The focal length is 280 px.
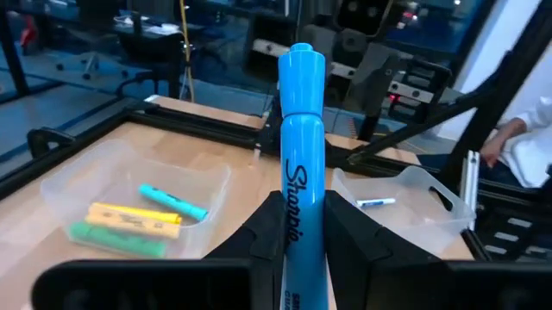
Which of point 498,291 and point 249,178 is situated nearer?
point 498,291

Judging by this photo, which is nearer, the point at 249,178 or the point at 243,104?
the point at 249,178

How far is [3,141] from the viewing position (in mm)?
1872

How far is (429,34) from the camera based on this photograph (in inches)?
118.33

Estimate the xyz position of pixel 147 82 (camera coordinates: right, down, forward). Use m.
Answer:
(-1.483, -0.853, 3.136)

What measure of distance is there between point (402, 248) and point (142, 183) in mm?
459

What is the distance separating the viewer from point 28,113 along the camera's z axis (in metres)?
2.224

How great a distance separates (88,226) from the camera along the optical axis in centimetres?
34.7

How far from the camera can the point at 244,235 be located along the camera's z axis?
2.77 inches

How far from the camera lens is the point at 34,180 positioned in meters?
0.435

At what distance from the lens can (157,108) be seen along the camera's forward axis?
2.248ft

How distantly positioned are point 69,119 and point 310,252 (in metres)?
2.799

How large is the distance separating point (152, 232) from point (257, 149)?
0.313 meters

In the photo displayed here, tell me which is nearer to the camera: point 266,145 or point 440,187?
point 440,187

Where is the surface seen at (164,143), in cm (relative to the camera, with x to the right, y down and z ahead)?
(-24.3, -3.1, 59.4)

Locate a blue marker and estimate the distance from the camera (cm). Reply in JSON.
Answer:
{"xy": [303, 164], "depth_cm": 9.8}

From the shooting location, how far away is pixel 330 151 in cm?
64.5

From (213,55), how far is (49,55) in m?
2.014
